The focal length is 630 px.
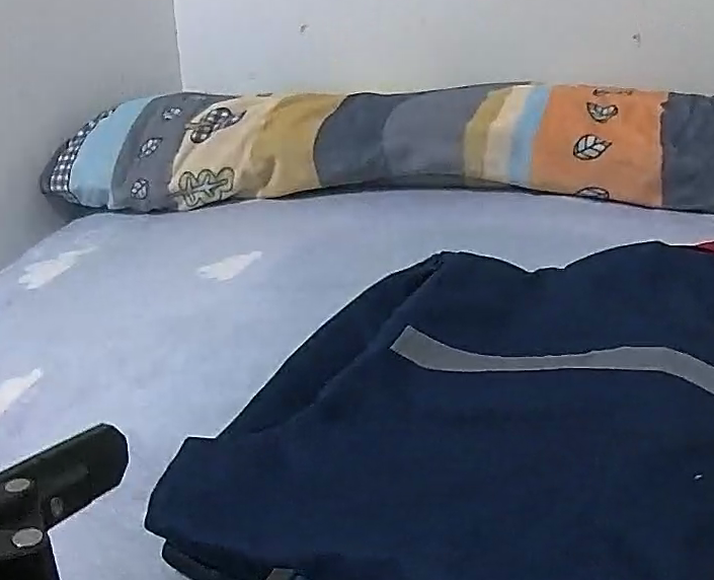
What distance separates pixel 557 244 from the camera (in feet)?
2.085

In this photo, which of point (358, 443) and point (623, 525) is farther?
point (358, 443)

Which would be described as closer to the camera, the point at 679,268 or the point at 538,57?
the point at 679,268

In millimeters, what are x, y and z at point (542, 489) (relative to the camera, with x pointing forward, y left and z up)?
(250, -78, -85)

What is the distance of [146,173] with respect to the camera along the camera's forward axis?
1.006m

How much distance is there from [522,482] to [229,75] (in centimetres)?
142.6

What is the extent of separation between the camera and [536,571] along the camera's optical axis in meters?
0.209

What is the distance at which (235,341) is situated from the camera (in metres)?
0.538

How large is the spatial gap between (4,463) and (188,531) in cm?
25.7

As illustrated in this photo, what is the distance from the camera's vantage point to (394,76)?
1.337 m

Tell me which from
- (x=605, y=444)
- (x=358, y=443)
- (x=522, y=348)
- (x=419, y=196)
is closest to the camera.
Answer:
(x=605, y=444)

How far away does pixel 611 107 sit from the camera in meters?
0.758

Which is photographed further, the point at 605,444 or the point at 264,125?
the point at 264,125

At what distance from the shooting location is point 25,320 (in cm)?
70.8

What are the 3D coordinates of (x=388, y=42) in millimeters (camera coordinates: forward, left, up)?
(1310, -40, 546)

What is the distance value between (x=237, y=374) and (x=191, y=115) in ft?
2.258

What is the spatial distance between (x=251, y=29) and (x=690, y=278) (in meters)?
1.296

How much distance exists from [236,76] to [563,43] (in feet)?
2.520

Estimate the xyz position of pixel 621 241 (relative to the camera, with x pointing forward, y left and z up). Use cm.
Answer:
(62.9, -27.9, 5.8)

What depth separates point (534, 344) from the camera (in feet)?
1.219

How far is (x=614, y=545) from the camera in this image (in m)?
0.212

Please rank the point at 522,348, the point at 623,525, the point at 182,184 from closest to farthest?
1. the point at 623,525
2. the point at 522,348
3. the point at 182,184

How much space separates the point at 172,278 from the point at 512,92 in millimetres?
513
